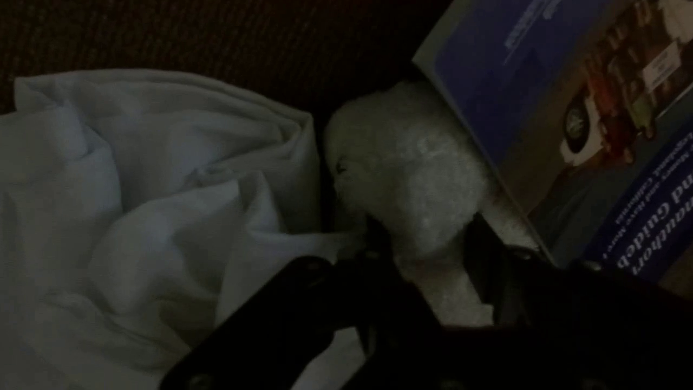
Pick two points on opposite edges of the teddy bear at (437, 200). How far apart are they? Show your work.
Real size ≈ 4.4 cm
Edges: (390, 234), (486, 166)
Apparent size = √((486 − 390)² + (234 − 166)²) = 118 px
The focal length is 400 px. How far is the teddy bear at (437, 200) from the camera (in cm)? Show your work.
Depth = focal length × real size ÷ apparent size = 400 × 4.4 ÷ 118 = 14.9 cm
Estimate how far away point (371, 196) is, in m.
0.15
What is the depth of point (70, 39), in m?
0.15
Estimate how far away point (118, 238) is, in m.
0.14
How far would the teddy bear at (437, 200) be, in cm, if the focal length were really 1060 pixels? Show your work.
Depth = focal length × real size ÷ apparent size = 1060 × 4.4 ÷ 118 = 39.5 cm
